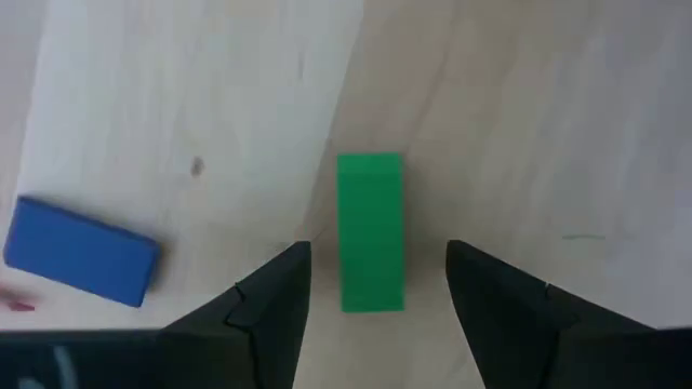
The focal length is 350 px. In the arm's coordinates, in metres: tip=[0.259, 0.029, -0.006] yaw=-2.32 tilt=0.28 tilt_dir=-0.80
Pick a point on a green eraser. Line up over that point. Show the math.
Green eraser: at (370, 231)
Spot straight below the gripper: (381, 258)
Gap right in the image ≈ -0.004 m
Gap up in the image ≈ 0.009 m
Image right, in the arm's axes = (cos(yaw), sin(yaw)) = (cos(-2.32), sin(-2.32)) = (-0.681, -0.732)
Image up, in the arm's axes = (-sin(yaw), cos(yaw)) = (0.732, -0.681)
Move = gap right · image right + gap up · image up = -0.004 · (-0.681, -0.732) + 0.009 · (0.732, -0.681) = (0.009, -0.003) m
Target = tip + move = (0.259, 0.029) + (0.009, -0.003) = (0.268, 0.026) m
Length of the move = √(0.009² + (-0.003)²) = 0.009 m
Lined up already (within 0.02 m)? 0.009 < 0.02, so yes
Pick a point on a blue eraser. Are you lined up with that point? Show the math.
Blue eraser: at (81, 265)
Spot straight below the gripper: (381, 258)
Gap right in the image ≈ -0.097 m
Gap up in the image ≈ -0.003 m
Image right, in the arm's axes = (cos(yaw), sin(yaw)) = (cos(-2.32), sin(-2.32)) = (-0.681, -0.732)
Image up, in the arm's axes = (-sin(yaw), cos(yaw)) = (0.732, -0.681)
Move = gap right · image right + gap up · image up = -0.097 · (-0.681, -0.732) + (-0.003) · (0.732, -0.681) = (0.064, 0.073) m
Target = tip + move = (0.259, 0.029) + (0.064, 0.073) = (0.323, 0.102) m
Length of the move = √(0.064² + 0.073²) = 0.097 m
Lined up (within 0.02 m)? 0.097 ≥ 0.02, so no
